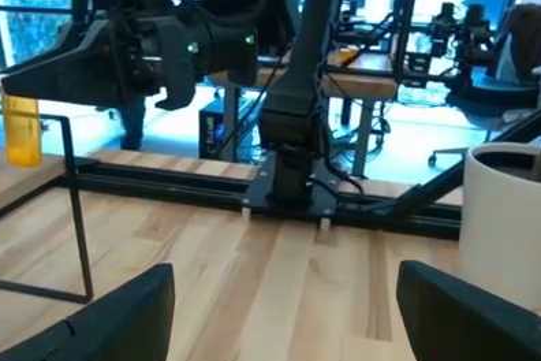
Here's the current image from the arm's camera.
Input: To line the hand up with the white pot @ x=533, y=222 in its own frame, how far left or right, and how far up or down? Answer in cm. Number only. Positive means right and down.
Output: 23.5, 8.6
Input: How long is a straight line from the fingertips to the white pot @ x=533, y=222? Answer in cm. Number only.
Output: 35.4
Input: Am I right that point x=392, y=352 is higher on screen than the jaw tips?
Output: no
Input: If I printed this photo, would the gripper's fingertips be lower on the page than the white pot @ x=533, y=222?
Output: yes
